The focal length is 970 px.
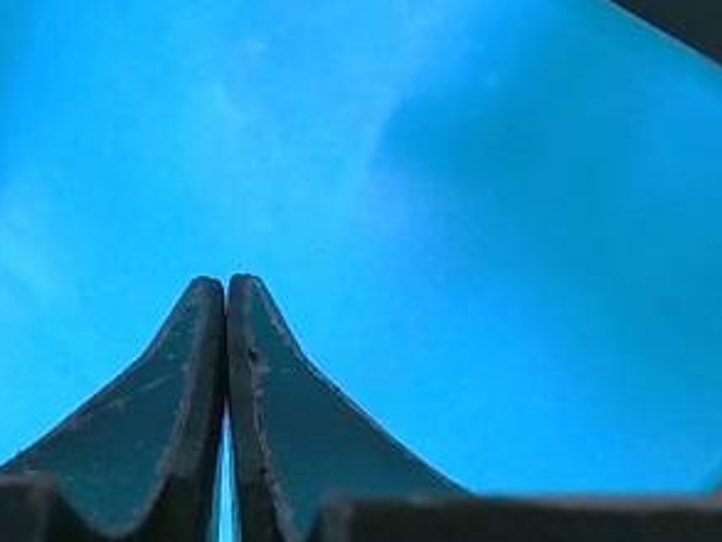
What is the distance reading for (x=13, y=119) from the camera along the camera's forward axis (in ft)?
0.67

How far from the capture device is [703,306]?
16.7 cm

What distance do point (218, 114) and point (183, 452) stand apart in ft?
0.37

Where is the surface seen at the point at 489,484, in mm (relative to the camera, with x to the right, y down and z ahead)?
(24, 41, 198)

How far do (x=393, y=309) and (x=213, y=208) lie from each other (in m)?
0.04

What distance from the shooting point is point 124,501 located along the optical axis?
69 mm

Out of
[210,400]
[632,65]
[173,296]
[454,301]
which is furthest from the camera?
[173,296]

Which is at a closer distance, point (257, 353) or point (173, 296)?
point (257, 353)

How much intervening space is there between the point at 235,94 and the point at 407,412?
2.80 inches

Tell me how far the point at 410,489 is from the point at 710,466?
11.9cm

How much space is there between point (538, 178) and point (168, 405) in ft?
0.30

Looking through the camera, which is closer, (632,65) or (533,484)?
(632,65)

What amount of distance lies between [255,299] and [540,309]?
0.217ft

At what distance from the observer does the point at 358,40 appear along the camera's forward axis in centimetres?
16.8

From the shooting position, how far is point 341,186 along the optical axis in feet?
0.60

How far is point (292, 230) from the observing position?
190mm

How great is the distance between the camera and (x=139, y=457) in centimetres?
8.1

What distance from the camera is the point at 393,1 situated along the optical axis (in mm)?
163

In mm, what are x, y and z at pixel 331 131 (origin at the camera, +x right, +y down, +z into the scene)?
(-6, -26, 178)

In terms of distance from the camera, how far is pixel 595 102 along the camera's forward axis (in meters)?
0.16

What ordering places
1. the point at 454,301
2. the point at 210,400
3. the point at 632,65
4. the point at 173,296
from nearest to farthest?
the point at 210,400 → the point at 632,65 → the point at 454,301 → the point at 173,296

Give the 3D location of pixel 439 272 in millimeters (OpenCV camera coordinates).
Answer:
(14, 0, 182)
